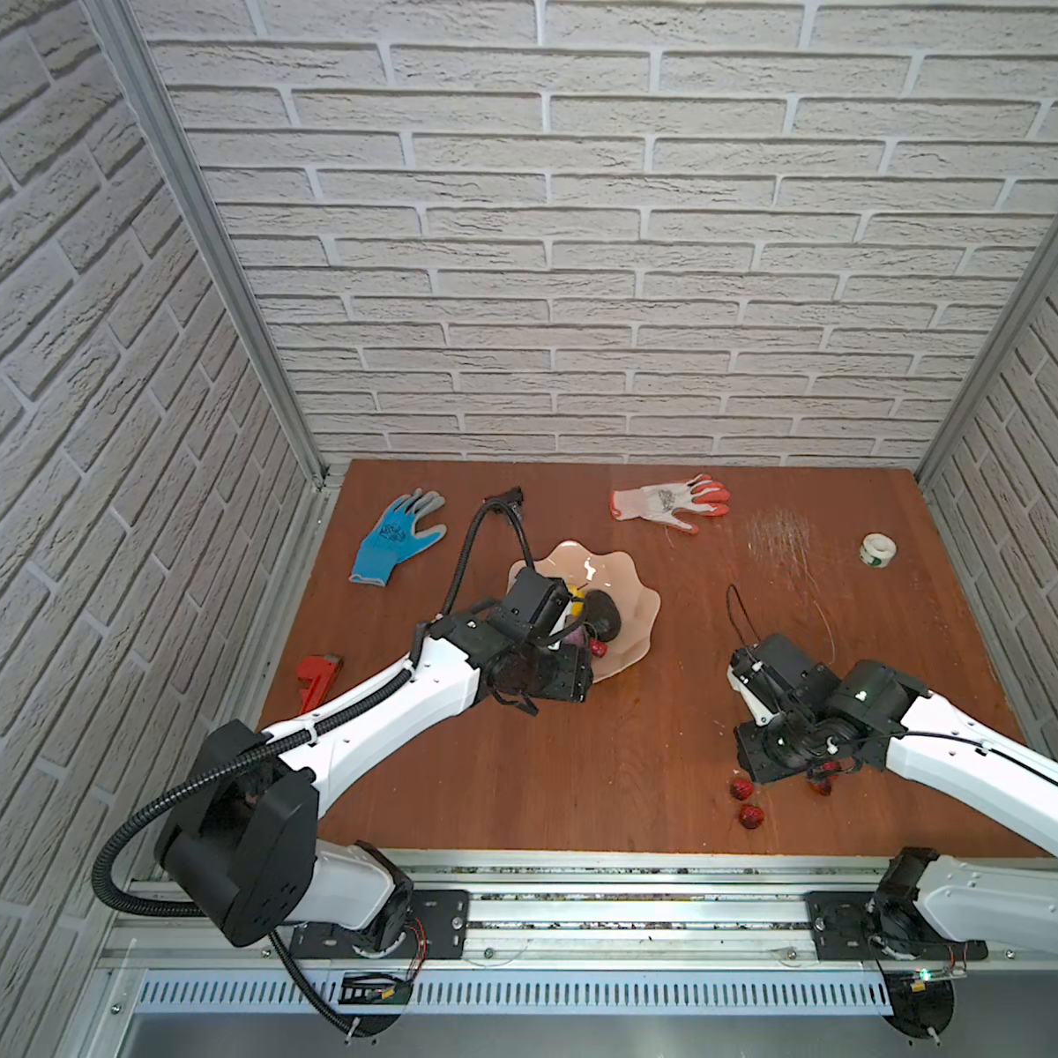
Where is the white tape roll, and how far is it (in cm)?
(878, 550), 110.1 cm
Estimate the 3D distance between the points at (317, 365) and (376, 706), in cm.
79.7
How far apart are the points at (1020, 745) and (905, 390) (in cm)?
81.7
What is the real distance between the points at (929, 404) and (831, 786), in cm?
72.6
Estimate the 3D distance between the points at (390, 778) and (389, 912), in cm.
23.0
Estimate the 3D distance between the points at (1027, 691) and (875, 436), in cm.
51.2
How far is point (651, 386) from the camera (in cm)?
114.0
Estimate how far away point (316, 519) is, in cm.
118.0
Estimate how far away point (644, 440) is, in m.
1.230
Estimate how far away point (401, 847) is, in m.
0.815
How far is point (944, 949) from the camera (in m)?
0.739
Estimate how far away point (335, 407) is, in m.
1.172
